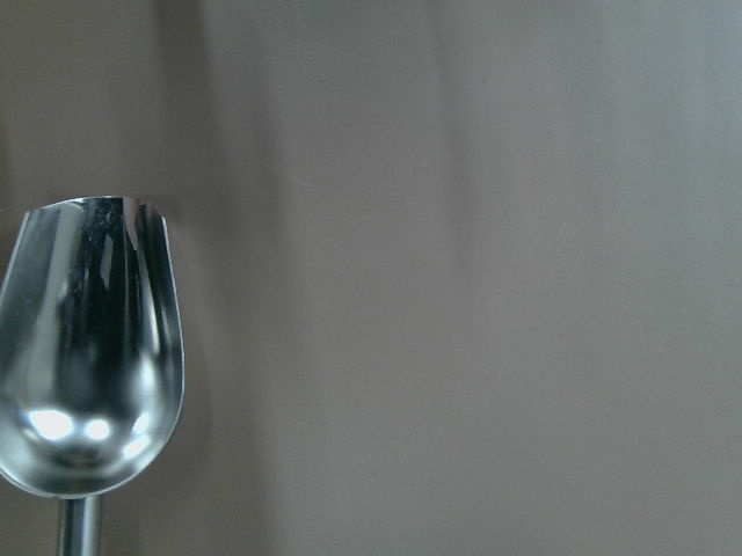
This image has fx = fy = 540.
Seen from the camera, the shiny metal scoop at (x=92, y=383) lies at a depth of 256 millimeters.
